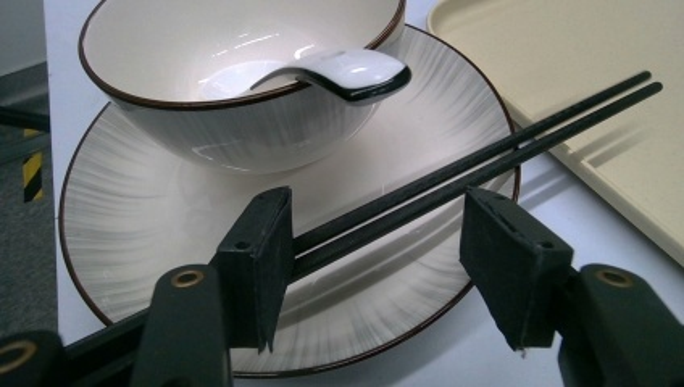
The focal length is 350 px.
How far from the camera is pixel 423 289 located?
118 millimetres

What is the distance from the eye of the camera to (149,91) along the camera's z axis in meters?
0.137

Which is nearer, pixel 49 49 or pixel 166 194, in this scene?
pixel 166 194

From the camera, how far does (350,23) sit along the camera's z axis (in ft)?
0.532

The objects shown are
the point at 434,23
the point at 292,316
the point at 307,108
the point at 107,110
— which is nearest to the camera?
the point at 307,108

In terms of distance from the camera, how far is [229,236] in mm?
74

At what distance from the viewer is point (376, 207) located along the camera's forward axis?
0.368 feet

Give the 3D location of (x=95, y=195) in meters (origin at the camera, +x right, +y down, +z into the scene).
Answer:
(-0.103, 0.001, 0.145)

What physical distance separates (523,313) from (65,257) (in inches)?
5.61

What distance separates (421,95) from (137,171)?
0.143 metres

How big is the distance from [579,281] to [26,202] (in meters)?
1.321

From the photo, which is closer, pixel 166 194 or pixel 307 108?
pixel 307 108

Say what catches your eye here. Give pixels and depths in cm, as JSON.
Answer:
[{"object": "plate", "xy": [145, 234], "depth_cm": 14.7}, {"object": "black chopsticks", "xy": [484, 165], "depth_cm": 12.9}]

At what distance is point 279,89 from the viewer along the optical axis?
95 millimetres

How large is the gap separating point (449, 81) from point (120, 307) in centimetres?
16.5

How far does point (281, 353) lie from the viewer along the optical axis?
0.106 m

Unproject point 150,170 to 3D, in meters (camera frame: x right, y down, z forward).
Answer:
(-0.091, -0.011, 0.166)

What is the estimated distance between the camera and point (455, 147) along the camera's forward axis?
0.160 meters
